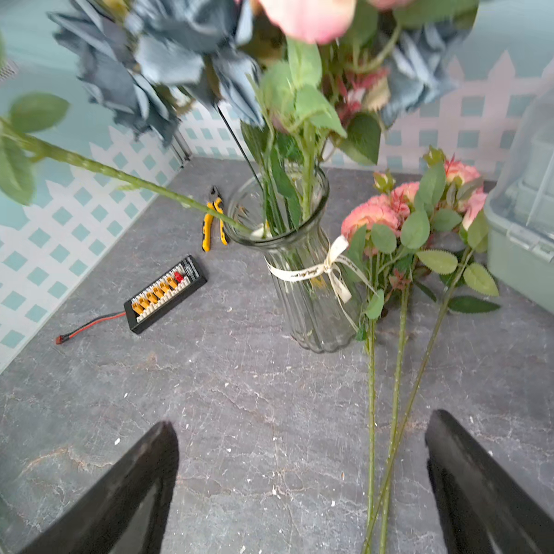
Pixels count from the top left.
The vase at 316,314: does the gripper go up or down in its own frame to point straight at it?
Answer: Down.
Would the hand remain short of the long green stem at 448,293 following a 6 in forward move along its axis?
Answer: Yes.
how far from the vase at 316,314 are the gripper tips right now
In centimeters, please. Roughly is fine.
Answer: Around 25 cm.
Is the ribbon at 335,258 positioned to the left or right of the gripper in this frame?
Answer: Right.
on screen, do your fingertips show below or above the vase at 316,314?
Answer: Below.
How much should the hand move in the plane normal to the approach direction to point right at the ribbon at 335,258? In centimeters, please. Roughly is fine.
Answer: Right by 3 cm, down by 3 cm.
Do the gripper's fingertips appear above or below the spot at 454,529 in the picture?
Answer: Above.
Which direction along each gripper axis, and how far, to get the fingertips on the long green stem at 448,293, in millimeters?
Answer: Right by 189 mm, down by 112 mm, forward by 274 mm.
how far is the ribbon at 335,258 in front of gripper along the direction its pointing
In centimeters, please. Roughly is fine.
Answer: Around 19 cm.
